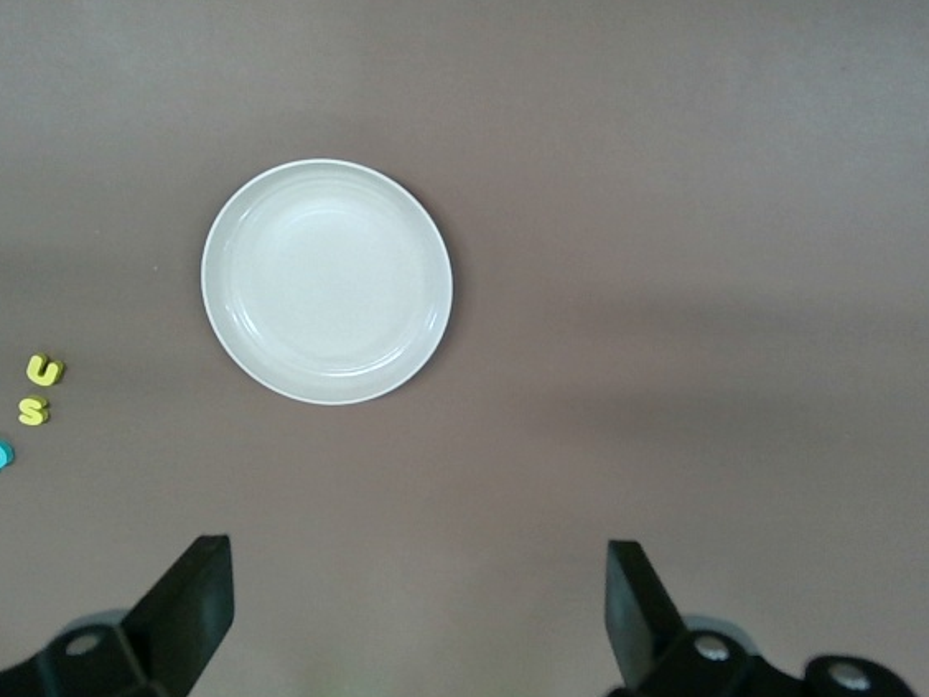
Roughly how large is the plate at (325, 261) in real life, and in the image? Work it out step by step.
Physical span: about 20.0 cm
Edges: (201, 282), (452, 282)
Apparent span = 452 - 201 = 251 px
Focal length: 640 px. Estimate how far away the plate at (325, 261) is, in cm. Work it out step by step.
Depth = focal length * physical span / apparent span = 640 * 20.0 / 251 = 51.0 cm
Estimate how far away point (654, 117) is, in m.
0.50
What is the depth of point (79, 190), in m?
0.51
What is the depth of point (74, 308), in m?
0.53
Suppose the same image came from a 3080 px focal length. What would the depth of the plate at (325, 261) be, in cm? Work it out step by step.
Depth = focal length * physical span / apparent span = 3080 * 20.0 / 251 = 245.4 cm
